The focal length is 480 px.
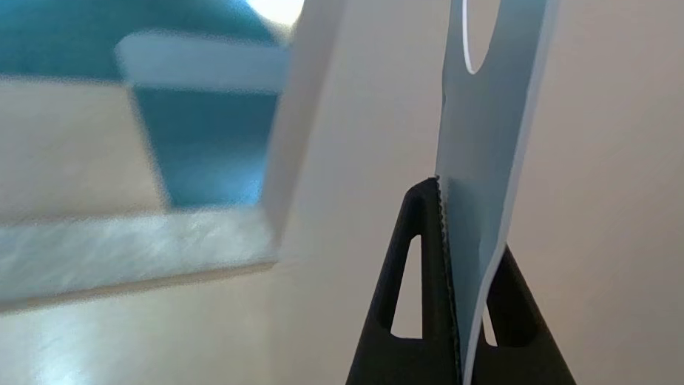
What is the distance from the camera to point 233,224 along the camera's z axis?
138.8cm

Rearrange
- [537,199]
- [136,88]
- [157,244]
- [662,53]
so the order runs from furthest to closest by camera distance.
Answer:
[136,88] > [157,244] > [537,199] > [662,53]

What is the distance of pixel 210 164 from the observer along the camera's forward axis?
63.29 inches

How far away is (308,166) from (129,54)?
53.58 inches

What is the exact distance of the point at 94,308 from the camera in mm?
1097

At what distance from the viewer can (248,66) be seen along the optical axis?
7.322 feet

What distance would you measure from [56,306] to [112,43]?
130.3cm

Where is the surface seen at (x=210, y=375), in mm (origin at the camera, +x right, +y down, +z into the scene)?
(-281, 394, 1038)

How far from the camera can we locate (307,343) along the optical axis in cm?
84.5

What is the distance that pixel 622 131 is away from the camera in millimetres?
244

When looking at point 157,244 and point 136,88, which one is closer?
point 157,244

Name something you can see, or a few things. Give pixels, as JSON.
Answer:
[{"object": "sign", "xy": [491, 131]}]

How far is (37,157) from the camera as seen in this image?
4.664 feet

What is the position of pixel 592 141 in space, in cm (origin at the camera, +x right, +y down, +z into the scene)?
(14.5, -3.0, 26.5)

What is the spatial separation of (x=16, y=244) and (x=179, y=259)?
341mm

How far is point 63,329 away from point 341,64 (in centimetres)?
79.2

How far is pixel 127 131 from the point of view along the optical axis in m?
1.627

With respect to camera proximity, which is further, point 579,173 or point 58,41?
point 58,41
